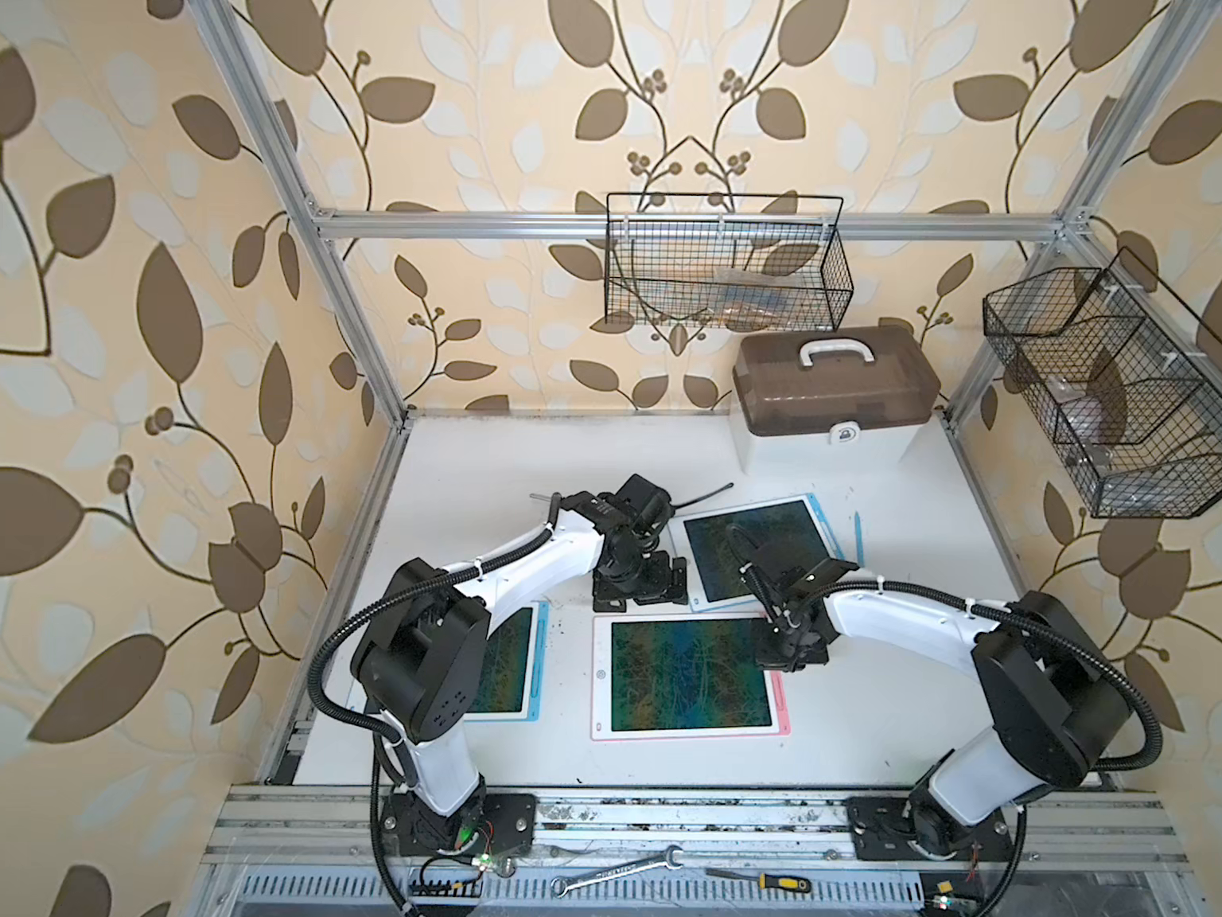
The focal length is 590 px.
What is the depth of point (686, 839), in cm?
75.3
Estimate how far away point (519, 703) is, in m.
0.861
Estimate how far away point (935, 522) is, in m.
1.048
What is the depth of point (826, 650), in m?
0.809
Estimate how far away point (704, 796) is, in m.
0.784
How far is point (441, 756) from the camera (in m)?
0.568
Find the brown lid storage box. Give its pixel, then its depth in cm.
(803, 409), 109.4 cm
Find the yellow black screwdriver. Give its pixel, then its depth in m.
(779, 882), 0.714 m
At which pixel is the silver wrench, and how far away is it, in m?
(560, 886), 0.721 m
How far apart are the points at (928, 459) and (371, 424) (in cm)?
110.8
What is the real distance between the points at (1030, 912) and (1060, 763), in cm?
41.4
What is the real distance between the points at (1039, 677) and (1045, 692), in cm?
1.2
